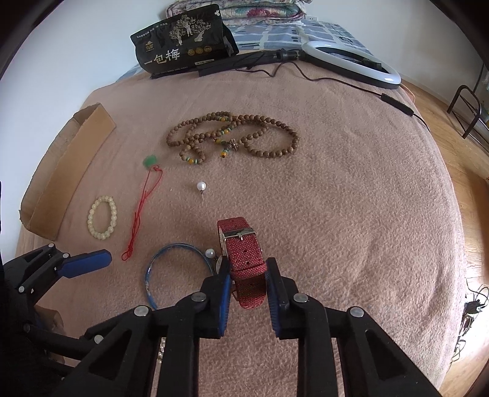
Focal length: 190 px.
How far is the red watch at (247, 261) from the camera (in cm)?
10.9
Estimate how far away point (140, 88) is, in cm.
33.7
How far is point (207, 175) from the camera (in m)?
0.188
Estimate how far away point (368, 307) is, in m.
0.118
